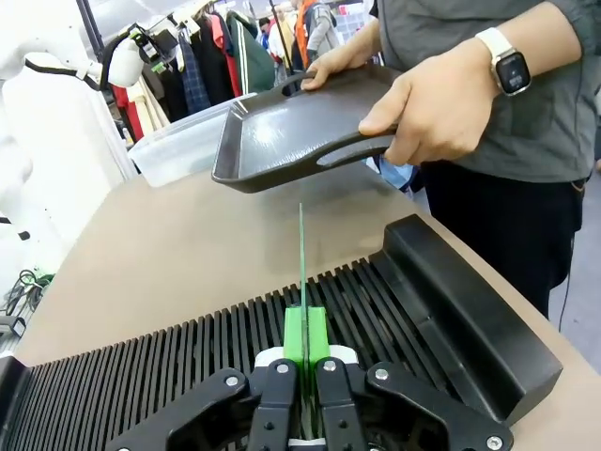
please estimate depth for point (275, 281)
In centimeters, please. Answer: 32.4
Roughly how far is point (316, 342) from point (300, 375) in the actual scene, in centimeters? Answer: 2.0
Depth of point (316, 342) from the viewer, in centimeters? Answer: 13.4
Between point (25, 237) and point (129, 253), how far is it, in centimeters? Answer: 55.6
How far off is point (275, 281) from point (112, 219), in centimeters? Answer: 51.9
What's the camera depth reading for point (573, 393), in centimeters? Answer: 14.1
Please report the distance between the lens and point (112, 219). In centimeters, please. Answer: 66.1
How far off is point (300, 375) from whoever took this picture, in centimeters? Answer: 11.7
